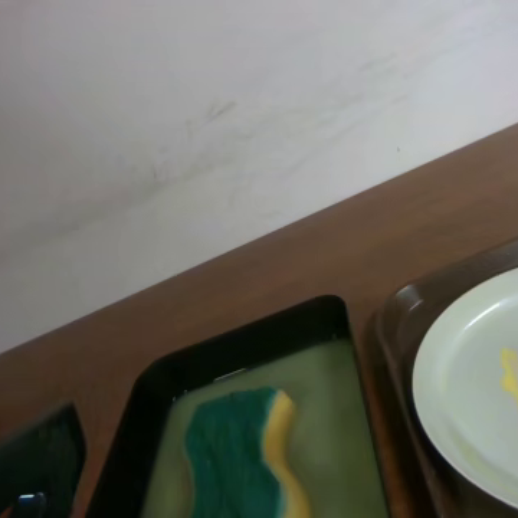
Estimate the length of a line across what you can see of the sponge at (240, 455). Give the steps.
Real size ≈ 6.0 cm
Edges: (190, 460), (284, 452)
Size in the image = √((284 - 190)² + (460 - 452)²) = 94 px
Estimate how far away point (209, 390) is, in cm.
39.9
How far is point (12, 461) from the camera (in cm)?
7.4
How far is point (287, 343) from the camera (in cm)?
39.3
